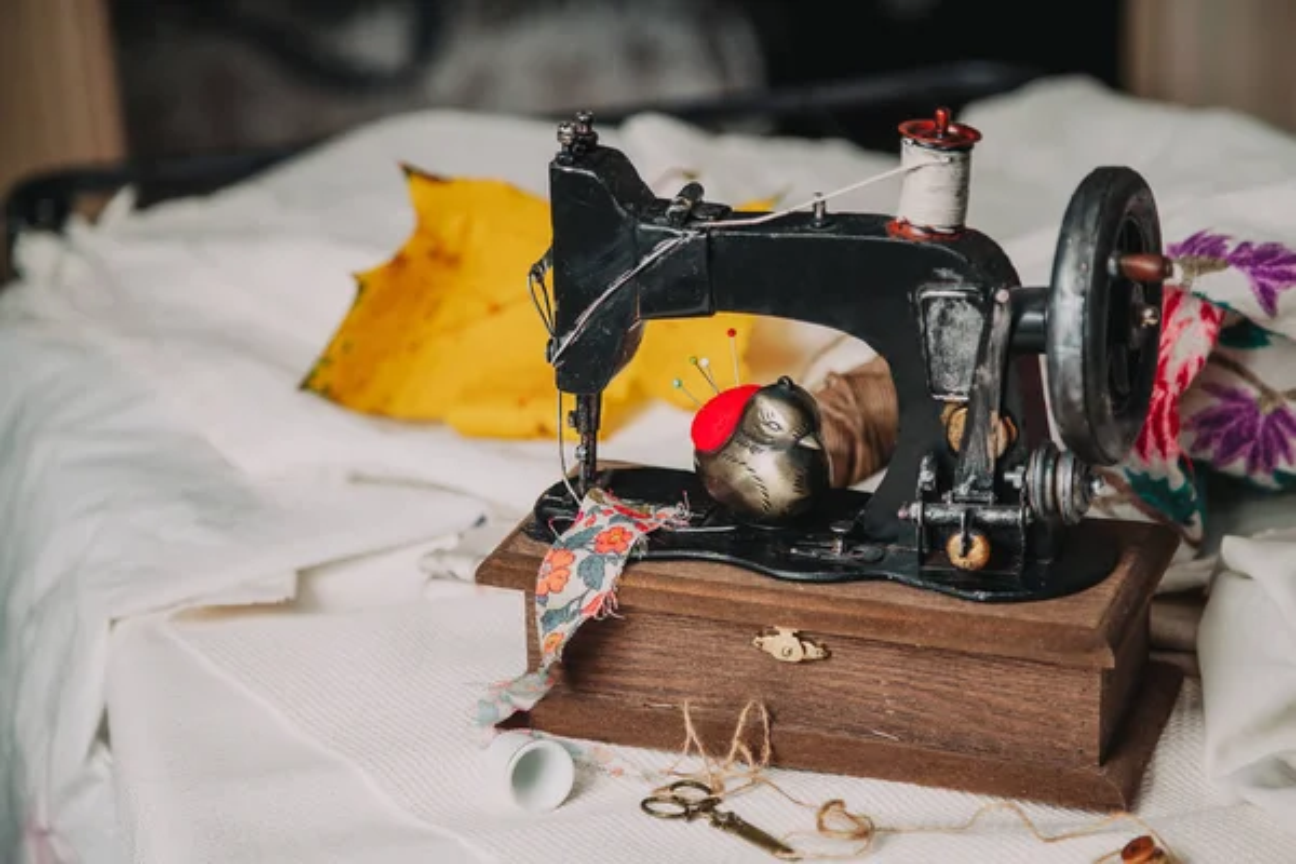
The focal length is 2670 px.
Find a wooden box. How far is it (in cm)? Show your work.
Position in the image: (880, 670)
Edges: (530, 651), (1178, 690)
Size in the image = √((1178 - 530)² + (690 - 651)²) = 649 px
Actual size ≈ 16.5 cm
Distance from the camera = focal length × actual size / size in the image = 2670 × 16.5 / 649 = 67.9 cm
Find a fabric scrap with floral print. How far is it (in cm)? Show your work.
Position in the image: (577, 588)
Edges: (491, 724), (631, 502)
Size in the image = √((631 - 491)² + (724 - 502)²) = 262 px
Actual size ≈ 6.9 cm
Distance from the camera = focal length × actual size / size in the image = 2670 × 6.9 / 262 = 70.3 cm
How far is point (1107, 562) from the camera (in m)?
0.674
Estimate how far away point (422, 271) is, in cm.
95.0
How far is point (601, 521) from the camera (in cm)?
70.5
